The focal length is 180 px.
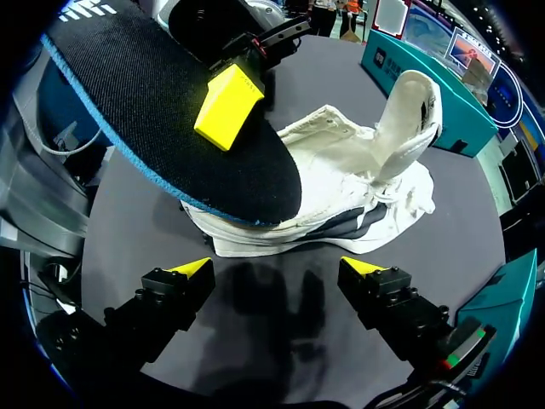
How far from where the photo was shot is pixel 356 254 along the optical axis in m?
0.184

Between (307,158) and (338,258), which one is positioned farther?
(338,258)

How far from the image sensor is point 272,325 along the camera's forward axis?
15.1cm

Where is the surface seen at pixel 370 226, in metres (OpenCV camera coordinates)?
(0.087, 0.028, 0.151)

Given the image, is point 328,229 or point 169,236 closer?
point 328,229

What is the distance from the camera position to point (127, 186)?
22.0cm

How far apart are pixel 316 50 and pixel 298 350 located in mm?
740

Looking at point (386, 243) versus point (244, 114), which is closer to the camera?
point (244, 114)

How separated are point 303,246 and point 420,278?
0.172m

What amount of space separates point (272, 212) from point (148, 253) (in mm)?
187

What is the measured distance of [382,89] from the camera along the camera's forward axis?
35.3 centimetres

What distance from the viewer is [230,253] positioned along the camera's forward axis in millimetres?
173

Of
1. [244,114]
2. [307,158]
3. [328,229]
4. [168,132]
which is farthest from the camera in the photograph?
[307,158]

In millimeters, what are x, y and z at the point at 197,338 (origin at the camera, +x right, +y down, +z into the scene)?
(-87, 157, 138)

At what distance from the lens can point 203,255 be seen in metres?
0.182

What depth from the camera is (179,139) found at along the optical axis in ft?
0.193

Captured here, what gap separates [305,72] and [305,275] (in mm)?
428

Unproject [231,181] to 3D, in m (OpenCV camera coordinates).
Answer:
(-0.021, -0.007, 0.080)

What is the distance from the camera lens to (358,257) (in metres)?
0.182

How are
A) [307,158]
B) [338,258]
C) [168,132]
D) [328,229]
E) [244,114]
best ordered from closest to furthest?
1. [168,132]
2. [244,114]
3. [328,229]
4. [307,158]
5. [338,258]

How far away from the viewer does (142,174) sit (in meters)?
0.230

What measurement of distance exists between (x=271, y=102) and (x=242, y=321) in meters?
0.334

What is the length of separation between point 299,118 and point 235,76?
0.747 ft
